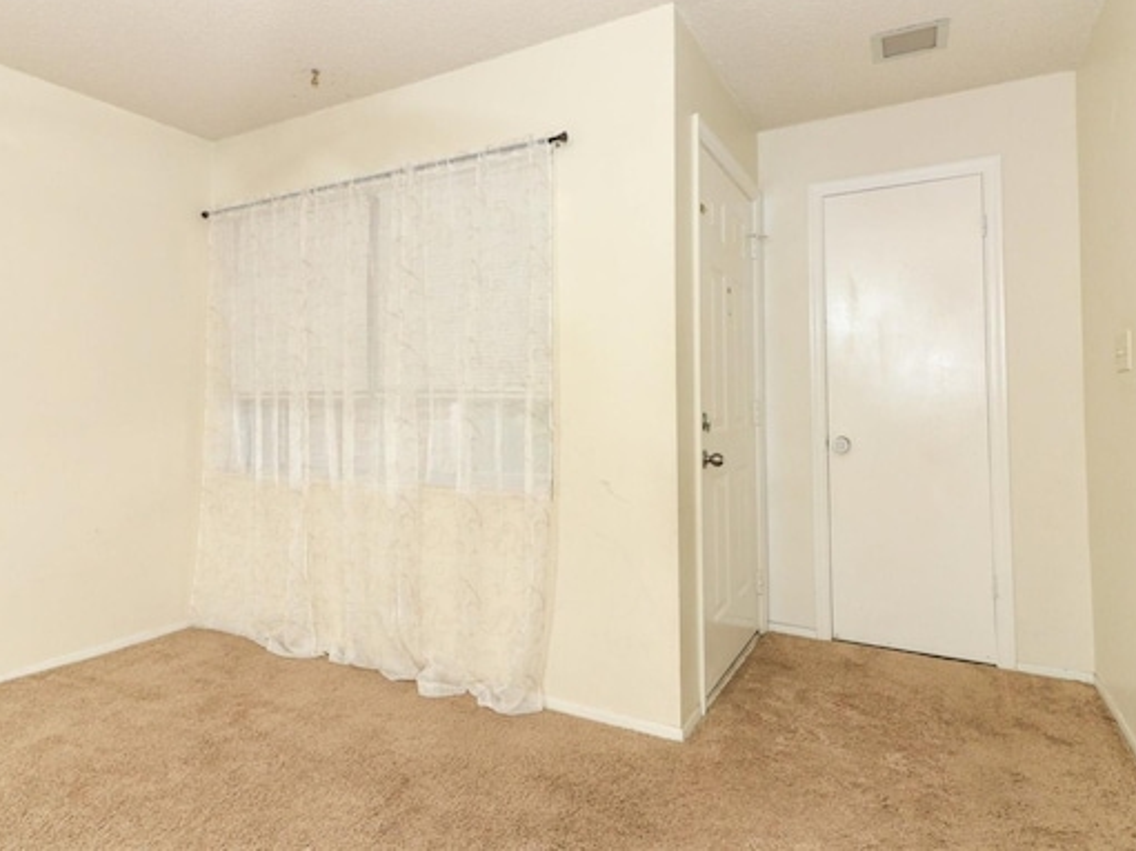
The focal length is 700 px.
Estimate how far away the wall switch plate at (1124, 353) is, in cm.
222.9
